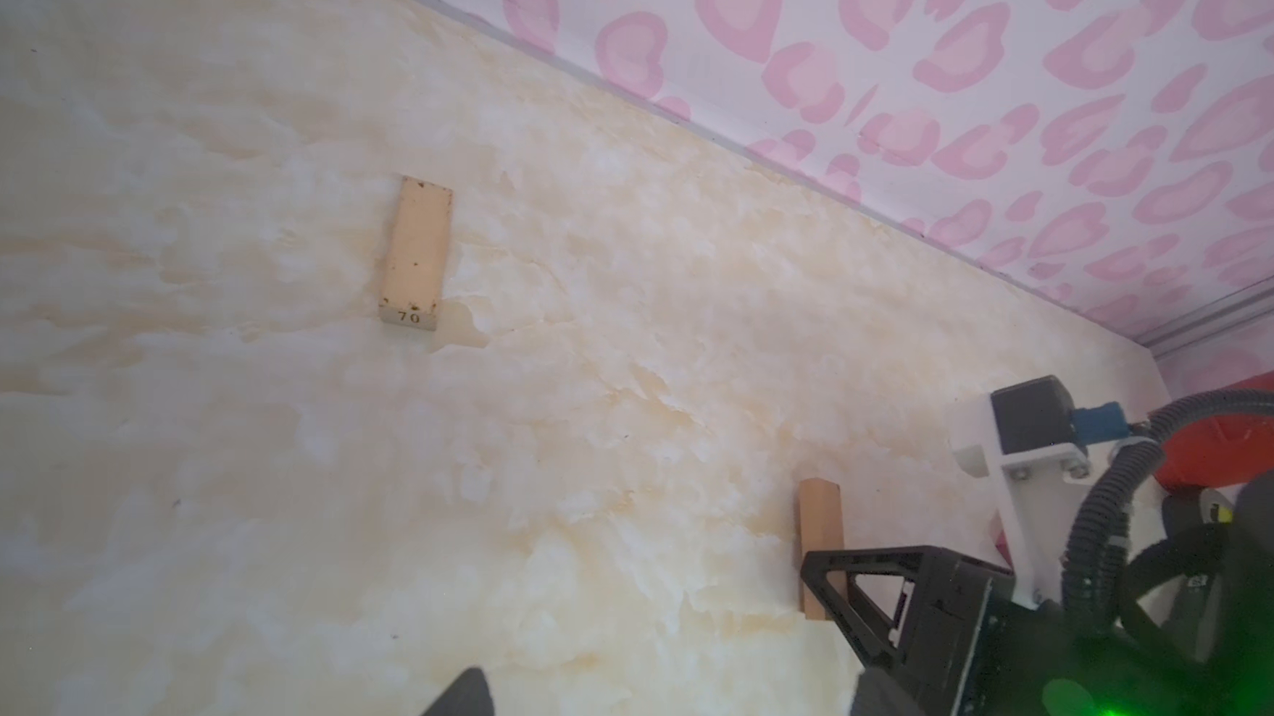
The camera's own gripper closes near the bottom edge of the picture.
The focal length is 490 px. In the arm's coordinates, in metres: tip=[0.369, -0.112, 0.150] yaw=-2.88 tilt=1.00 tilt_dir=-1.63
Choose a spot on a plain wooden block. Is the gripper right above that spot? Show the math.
Plain wooden block: pixel (414, 273)
Going straight down, the gripper lands at: (528, 681)
Error right in the picture ≈ -0.080 m
Error up in the picture ≈ 0.168 m
Picture right, in the arm's axes = (cos(yaw), sin(yaw)) = (cos(-2.88), sin(-2.88)) = (-0.966, -0.259)
Picture up, in the arm's axes = (-sin(yaw), cos(yaw)) = (0.259, -0.966)
Move = error right × picture right + error up × picture up = -0.080 × (-0.966, -0.259) + 0.168 × (0.259, -0.966) = (0.121, -0.142) m
Goal = tip + move = (0.369, -0.112) + (0.121, -0.142) = (0.490, -0.254) m
Distance to move = √(0.121² + (-0.142)²) = 0.187 m
Lined up (within 0.02 m)? 0.187 ≥ 0.02, so no
